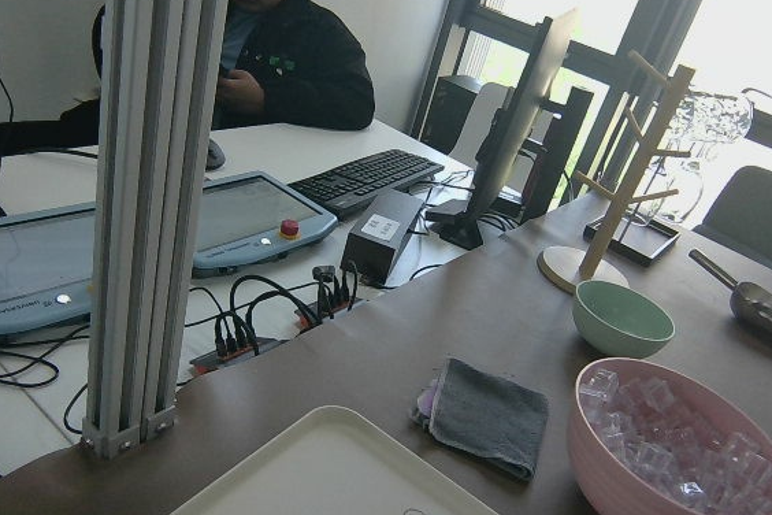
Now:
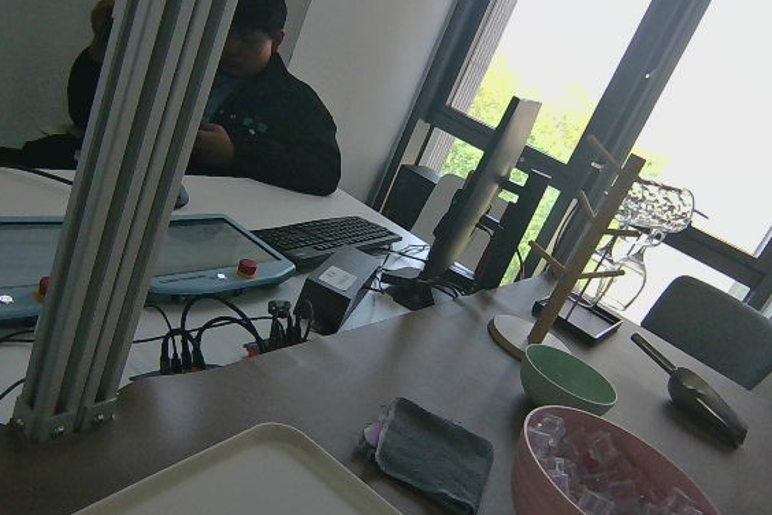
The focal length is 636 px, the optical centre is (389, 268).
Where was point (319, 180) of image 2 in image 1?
[353, 114]
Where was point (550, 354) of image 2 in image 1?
[603, 289]
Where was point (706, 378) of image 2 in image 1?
[771, 288]
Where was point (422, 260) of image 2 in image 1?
[466, 189]
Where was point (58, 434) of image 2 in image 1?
[126, 449]
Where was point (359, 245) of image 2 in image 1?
[400, 184]
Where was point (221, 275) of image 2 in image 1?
[264, 240]
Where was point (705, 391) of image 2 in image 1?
[770, 303]
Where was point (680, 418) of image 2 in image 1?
[744, 334]
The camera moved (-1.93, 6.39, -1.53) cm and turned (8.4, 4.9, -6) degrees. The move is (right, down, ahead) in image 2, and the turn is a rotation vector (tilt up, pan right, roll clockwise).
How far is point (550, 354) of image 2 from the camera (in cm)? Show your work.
Match in image 1: (603, 289)
Lens distortion: small
With the camera's turn undone = (603, 289) rotated by (-8.4, -4.9, 6) degrees = (539, 401)
Disparity in y = 401 - 354 = 47 px
Pixels from centre = 401 - 268 = 133 px
Depth = (focal length * move down - pixels from centre * move ahead) / disparity = (636 * 6.39 - 133 * (-1.53)) / 47 = (4064.04 - (-203.49)) / 47 = 4267.53 / 47 = 90.8 cm
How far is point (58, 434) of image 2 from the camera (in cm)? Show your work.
Match in image 1: (126, 449)
Lens distortion: small
With the camera's turn undone = (126, 449) rotated by (-8.4, -4.9, 6) degrees = (19, 530)
Disparity in y = 530 - 434 = 96 px
Pixels from centre = 530 - 268 = 262 px
Depth = (focal length * move down - pixels from centre * move ahead) / disparity = (636 * 6.39 - 262 * (-1.53)) / 96 = (4064.04 - (-400.86)) / 96 = 4464.9 / 96 = 46.5 cm
